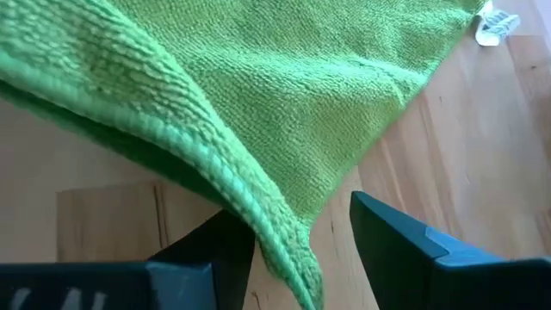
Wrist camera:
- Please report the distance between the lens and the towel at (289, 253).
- 10 centimeters.
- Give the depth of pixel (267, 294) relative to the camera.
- 12 centimeters.
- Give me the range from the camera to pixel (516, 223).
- 15 centimeters.
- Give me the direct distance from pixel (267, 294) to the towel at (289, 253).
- 3 centimeters.
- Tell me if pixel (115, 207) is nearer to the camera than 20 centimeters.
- Yes.
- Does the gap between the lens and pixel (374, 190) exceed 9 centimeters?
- Yes.
